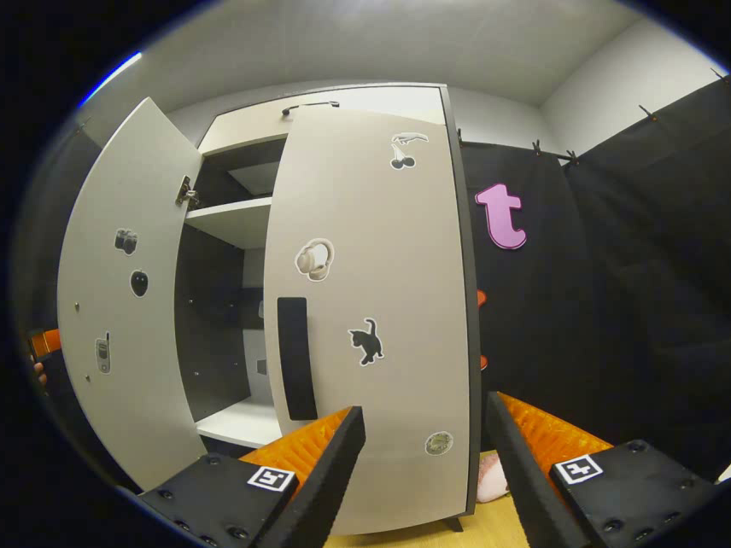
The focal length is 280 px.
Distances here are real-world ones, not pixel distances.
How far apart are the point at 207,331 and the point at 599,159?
1.657m

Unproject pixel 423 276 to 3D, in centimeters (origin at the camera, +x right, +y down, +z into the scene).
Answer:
(8.2, 0.3, 38.5)

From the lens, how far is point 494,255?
1004 mm

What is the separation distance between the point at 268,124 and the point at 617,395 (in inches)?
63.71

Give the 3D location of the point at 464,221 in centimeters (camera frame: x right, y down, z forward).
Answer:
(15.4, -9.6, 40.2)

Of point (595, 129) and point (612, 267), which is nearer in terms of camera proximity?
point (612, 267)

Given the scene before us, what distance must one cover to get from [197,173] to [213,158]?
0.060m

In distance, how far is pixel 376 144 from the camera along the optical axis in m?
0.428

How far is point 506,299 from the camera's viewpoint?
3.169ft

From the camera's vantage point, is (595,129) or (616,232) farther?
(595,129)

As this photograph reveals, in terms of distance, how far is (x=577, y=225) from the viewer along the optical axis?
39.06 inches

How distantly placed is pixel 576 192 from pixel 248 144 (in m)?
1.427

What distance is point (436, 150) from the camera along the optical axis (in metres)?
0.431

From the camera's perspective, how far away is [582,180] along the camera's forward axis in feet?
3.191

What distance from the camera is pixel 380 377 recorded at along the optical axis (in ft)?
1.165

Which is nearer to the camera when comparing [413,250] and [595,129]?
[413,250]

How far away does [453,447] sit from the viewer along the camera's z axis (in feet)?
1.078

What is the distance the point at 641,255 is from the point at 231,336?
4.831ft

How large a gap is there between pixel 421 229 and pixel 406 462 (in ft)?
1.362

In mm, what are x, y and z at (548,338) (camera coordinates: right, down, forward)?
(745, 301, 909)

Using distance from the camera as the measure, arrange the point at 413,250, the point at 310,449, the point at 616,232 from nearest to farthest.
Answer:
the point at 310,449 → the point at 413,250 → the point at 616,232

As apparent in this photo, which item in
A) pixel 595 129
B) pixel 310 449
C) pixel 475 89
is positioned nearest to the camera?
pixel 310 449

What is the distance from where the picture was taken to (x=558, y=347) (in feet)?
2.932
